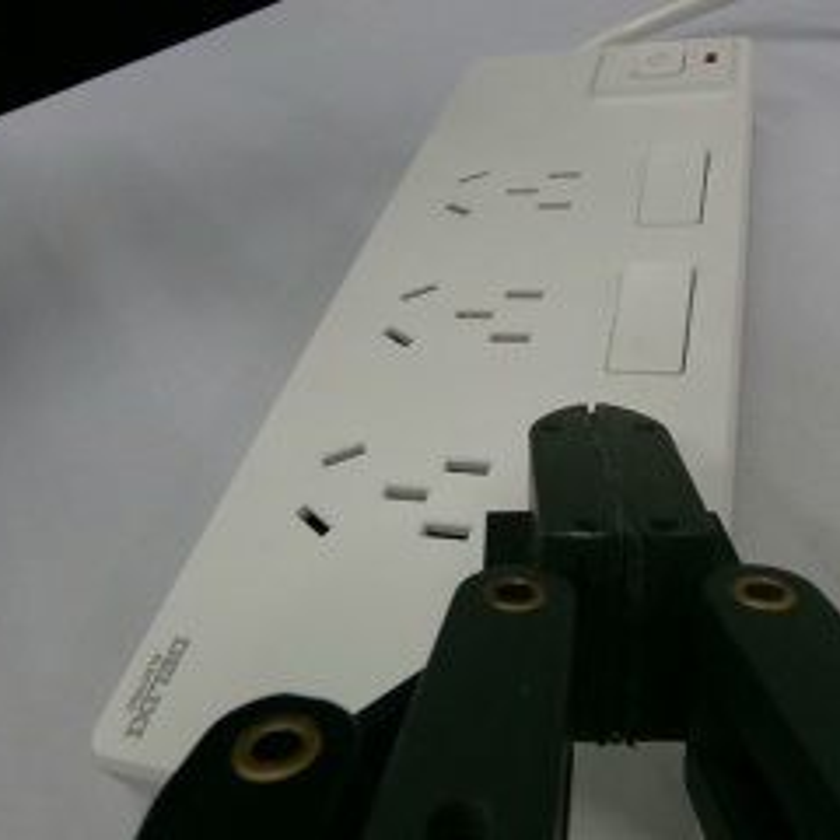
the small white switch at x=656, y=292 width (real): 1.3 cm
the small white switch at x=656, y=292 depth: 14.5 cm
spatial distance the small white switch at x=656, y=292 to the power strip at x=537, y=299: 2.4 cm
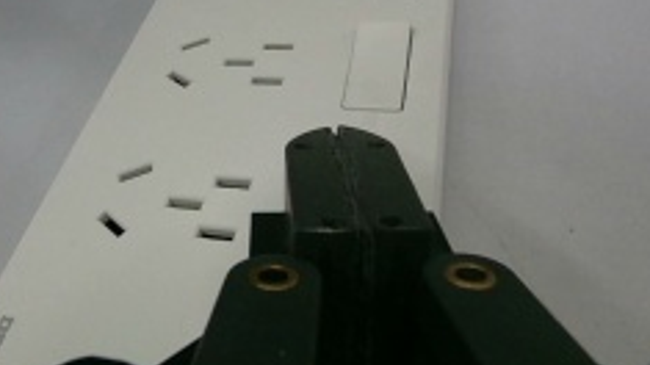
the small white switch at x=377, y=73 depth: 14.1 cm
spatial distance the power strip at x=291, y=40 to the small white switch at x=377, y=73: 2.7 cm
